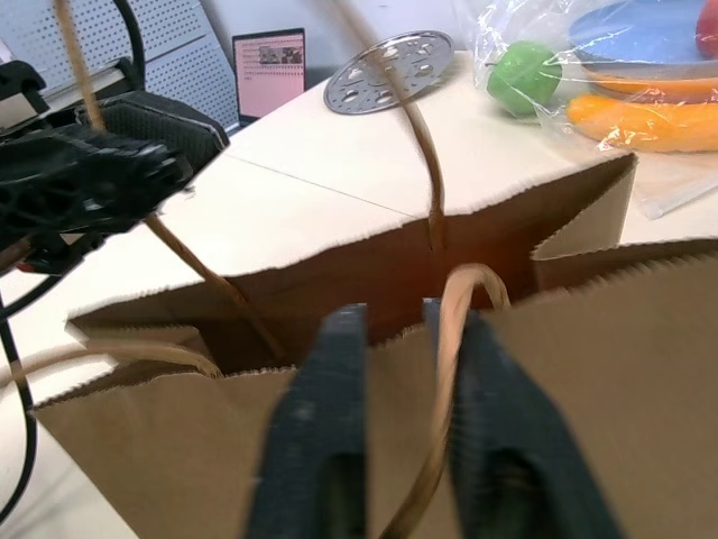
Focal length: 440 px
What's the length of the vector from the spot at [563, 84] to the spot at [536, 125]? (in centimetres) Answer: 4.4
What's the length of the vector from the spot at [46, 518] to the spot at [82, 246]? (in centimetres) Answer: 23.9
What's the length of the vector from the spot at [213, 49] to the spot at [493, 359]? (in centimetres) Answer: 121.1
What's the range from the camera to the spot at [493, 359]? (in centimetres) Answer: 7.3
